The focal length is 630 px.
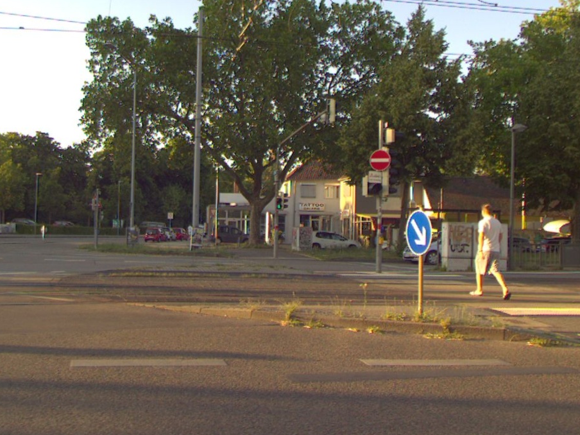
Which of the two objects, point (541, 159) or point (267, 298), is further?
point (541, 159)

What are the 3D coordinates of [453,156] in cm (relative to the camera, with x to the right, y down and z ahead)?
(763, -281, 3198)

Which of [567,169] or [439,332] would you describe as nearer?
[439,332]

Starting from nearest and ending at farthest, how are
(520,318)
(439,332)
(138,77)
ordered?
(439,332), (520,318), (138,77)

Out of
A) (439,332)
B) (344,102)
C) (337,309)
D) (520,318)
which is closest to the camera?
(439,332)

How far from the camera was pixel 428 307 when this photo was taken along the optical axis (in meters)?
9.52

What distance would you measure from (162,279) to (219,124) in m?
22.8

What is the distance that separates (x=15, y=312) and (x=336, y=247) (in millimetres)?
29380

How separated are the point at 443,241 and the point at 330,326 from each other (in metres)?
13.6

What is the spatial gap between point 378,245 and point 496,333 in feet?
97.6

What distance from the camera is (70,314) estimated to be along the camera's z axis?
8.10 meters

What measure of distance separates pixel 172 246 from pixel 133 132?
12.6m

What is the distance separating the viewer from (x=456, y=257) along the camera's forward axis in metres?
21.5

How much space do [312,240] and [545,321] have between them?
29.0 meters

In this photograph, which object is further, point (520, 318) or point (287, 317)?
point (520, 318)

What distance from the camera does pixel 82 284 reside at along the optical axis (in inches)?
440

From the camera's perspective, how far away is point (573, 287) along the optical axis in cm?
1502

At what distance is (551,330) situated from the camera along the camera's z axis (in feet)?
30.2

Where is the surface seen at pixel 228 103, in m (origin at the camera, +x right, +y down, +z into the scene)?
(-3.95, -6.92, 39.71)

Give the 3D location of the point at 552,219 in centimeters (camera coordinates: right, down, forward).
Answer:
(2168, 11, 5793)

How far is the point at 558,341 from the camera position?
8.46 m

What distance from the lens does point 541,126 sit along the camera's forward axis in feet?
114

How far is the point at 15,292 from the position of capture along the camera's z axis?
31.4ft
